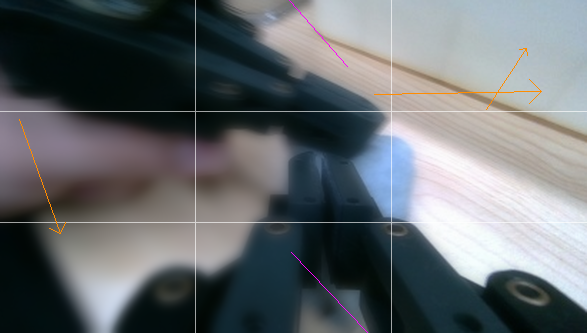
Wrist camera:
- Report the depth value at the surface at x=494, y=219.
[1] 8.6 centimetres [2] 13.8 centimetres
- 2
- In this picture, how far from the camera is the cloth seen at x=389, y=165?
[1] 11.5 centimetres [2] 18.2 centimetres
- 1
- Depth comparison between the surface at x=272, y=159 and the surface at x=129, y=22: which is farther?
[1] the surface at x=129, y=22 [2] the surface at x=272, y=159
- 2
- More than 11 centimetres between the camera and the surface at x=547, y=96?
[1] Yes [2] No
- 1
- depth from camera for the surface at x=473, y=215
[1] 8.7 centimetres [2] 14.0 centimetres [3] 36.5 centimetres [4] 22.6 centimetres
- 2
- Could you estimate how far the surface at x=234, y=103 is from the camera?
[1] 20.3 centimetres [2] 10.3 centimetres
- 2
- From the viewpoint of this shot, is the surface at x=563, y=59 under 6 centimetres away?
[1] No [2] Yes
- 1
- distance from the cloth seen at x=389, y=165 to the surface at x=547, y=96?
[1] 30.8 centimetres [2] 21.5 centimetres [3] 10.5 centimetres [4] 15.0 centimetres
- 3
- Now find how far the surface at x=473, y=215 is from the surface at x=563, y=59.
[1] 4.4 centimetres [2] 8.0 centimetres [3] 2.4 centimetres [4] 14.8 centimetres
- 2
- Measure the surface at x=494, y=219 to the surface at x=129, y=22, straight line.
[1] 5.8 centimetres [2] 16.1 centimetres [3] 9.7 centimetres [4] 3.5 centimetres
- 2
